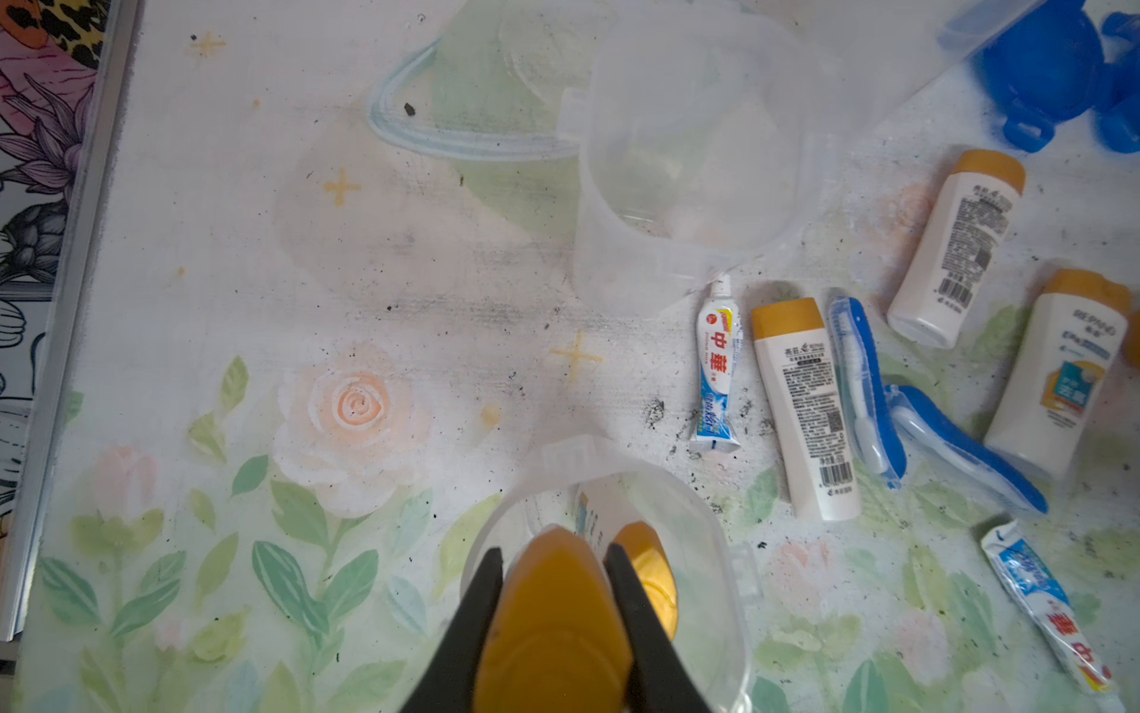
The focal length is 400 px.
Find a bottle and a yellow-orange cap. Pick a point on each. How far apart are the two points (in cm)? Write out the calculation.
Bottle: pixel (979, 196), depth ≈ 24.1 cm
Yellow-orange cap: pixel (793, 315), depth ≈ 23.4 cm
Difference across the image ≈ 13.5 cm
Depth difference = 24.1 - 23.4 = 0.7 cm
Distance = √(difference across the image² + depth difference²) = √(13.5² + 0.7²) = 13.5 cm
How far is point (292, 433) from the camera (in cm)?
24.5
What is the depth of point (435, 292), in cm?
25.5
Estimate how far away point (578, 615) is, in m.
0.065
